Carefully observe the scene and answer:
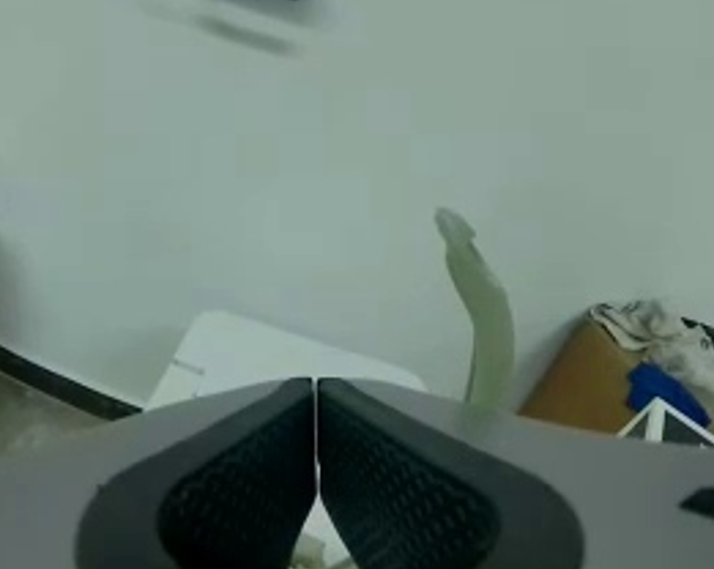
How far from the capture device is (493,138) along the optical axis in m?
0.601

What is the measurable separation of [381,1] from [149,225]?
1.751ft

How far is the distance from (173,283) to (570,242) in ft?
2.356

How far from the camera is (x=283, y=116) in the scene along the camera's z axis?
0.574m

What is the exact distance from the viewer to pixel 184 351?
1.873 feet

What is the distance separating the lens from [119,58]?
0.514 metres

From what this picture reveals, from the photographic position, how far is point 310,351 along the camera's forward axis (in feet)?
2.218

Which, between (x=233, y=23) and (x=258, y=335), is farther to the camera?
(x=258, y=335)

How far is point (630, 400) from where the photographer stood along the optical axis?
62.5 cm

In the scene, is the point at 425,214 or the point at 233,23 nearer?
the point at 233,23

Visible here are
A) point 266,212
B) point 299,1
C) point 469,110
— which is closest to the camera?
point 299,1

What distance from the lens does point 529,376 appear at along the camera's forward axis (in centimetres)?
84.2

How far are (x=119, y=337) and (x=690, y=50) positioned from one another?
120.6 cm

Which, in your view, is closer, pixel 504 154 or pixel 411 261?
pixel 504 154

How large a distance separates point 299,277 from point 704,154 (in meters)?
0.781

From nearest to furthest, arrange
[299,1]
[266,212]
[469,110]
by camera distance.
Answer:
1. [299,1]
2. [469,110]
3. [266,212]

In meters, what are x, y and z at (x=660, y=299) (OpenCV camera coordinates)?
(0.624, 0.057, 0.775)

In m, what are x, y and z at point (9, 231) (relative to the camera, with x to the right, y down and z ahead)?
(-0.691, -0.073, 0.664)

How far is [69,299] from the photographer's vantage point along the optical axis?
74.6 centimetres

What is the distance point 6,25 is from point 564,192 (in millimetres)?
1007

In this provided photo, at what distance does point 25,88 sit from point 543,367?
3.645 ft

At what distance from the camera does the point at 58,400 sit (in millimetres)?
881

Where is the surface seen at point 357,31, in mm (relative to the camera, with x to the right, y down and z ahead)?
(5, -357, 513)
